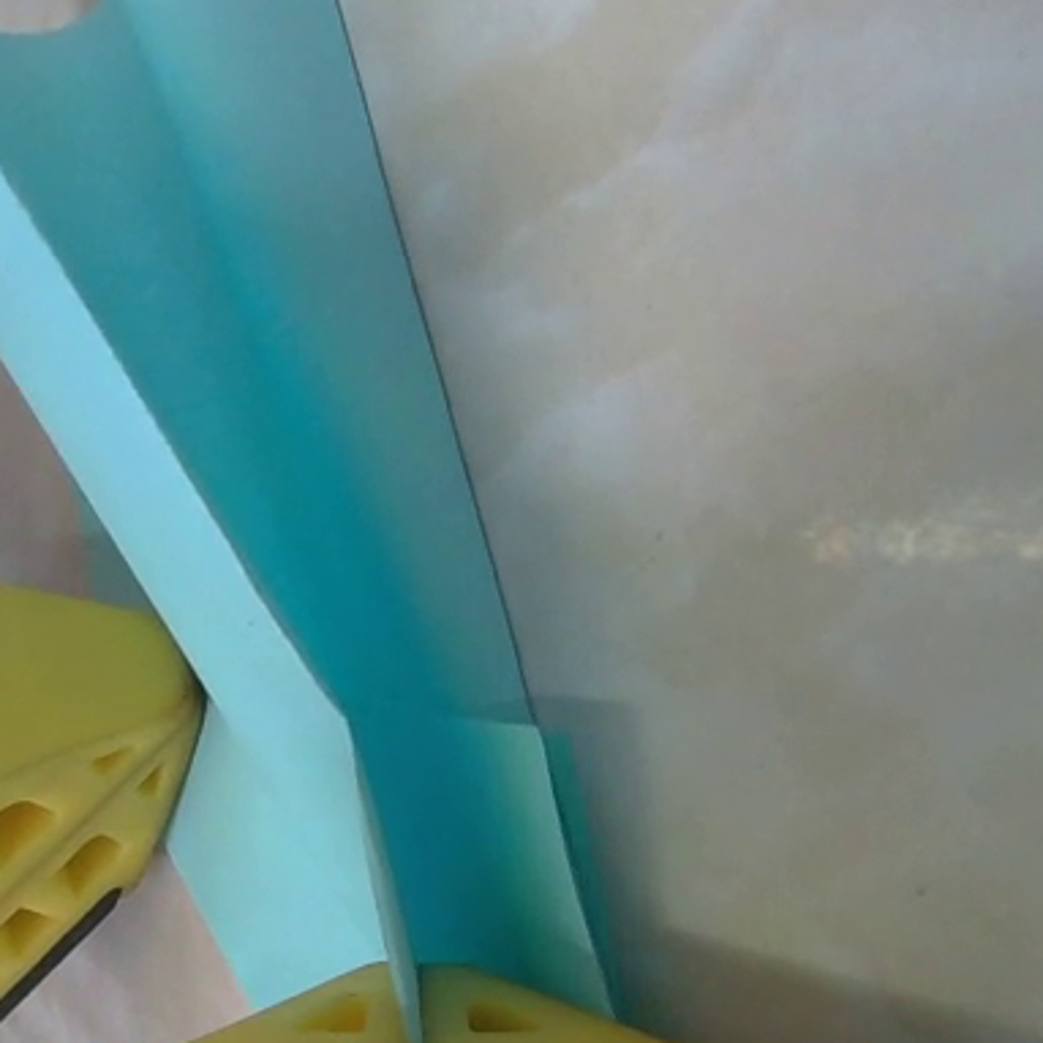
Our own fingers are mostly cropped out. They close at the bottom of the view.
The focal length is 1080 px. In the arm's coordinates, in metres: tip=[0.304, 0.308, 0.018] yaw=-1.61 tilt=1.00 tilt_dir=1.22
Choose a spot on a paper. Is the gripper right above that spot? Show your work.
Paper: pixel (221, 415)
Going straight down, the gripper lands at: (497, 990)
Error right in the picture ≈ -0.029 m
Error up in the picture ≈ 0.052 m
Picture right, in the arm's axes = (cos(yaw), sin(yaw)) = (cos(-1.61), sin(-1.61)) = (-0.039, -0.999)
Picture up, in the arm's axes = (-sin(yaw), cos(yaw)) = (0.999, -0.039)
Move = error right · picture right + error up · picture up = -0.029 · (-0.039, -0.999) + 0.052 · (0.999, -0.039) = (0.053, 0.027) m
Goal = tip + move = (0.304, 0.308) + (0.053, 0.027) = (0.357, 0.335) m
Length of the move = √(0.053² + 0.027²) = 0.059 m
Lined up (within 0.02 m)? 0.059 ≥ 0.02, so no
